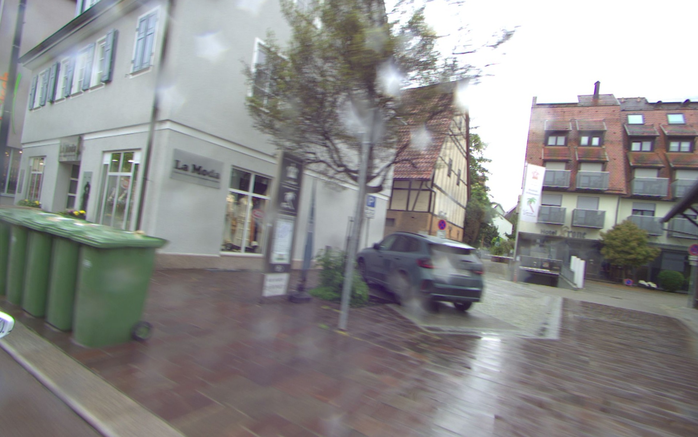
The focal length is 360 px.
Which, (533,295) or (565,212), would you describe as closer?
(533,295)

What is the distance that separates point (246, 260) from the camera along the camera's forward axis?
31.2 ft

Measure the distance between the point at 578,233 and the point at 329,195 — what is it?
25.0m

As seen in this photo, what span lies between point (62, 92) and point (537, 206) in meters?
27.4

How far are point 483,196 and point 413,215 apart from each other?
13.9 metres

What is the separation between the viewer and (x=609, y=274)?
2859 cm

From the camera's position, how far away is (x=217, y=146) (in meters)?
8.58

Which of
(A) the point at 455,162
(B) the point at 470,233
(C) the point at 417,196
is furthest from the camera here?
(B) the point at 470,233

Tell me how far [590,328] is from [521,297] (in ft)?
16.0

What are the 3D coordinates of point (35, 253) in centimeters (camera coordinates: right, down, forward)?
(-350, 27, 398)

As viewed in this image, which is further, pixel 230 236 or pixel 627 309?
pixel 627 309

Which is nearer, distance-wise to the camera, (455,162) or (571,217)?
(455,162)

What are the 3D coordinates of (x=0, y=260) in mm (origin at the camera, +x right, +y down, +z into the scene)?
(-4468, 399, 4583)

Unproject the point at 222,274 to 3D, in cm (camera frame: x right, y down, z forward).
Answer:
(-311, 107, 873)

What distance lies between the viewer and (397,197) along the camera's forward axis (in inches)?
807

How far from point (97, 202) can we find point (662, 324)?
16.8 meters

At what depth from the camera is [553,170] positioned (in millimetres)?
28384

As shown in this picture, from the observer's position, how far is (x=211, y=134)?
27.4 feet

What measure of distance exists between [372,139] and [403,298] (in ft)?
12.7

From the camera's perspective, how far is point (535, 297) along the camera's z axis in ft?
46.1

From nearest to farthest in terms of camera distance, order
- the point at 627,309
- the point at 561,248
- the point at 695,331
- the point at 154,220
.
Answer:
the point at 154,220
the point at 695,331
the point at 627,309
the point at 561,248

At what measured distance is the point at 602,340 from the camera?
739 centimetres

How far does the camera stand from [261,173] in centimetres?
973
